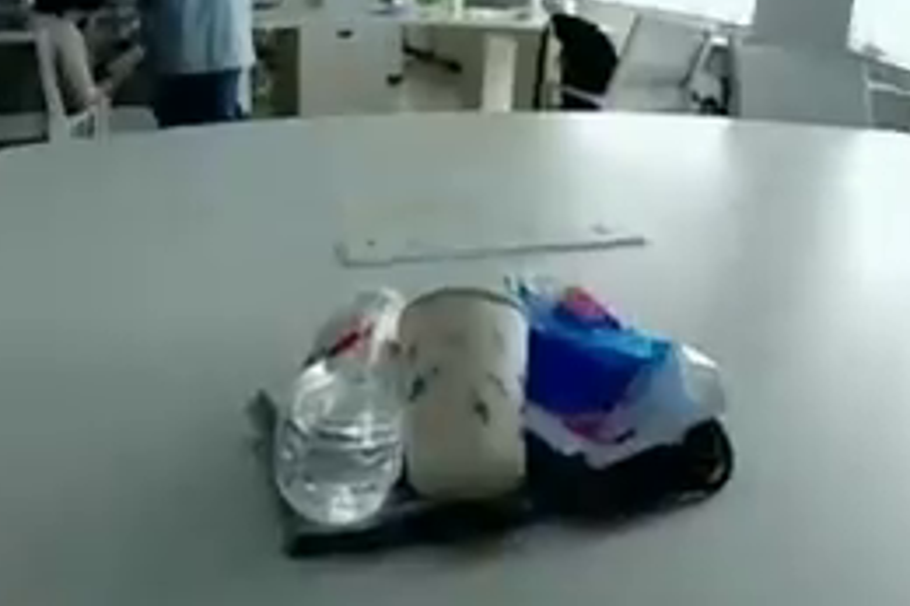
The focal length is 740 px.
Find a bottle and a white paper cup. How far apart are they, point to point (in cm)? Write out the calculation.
Bottle: pixel (341, 415), depth ≈ 34.2 cm
White paper cup: pixel (467, 334), depth ≈ 33.6 cm
Gap in the image plane ≈ 7.0 cm
Depth gap = 34.2 - 33.6 = 0.6 cm
Straight-line distance = √(gap in the image plane² + depth gap²) = √(7.0² + 0.6²) = 7.0 cm
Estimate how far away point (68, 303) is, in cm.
52.3
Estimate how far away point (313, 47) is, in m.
3.10
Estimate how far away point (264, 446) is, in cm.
38.7
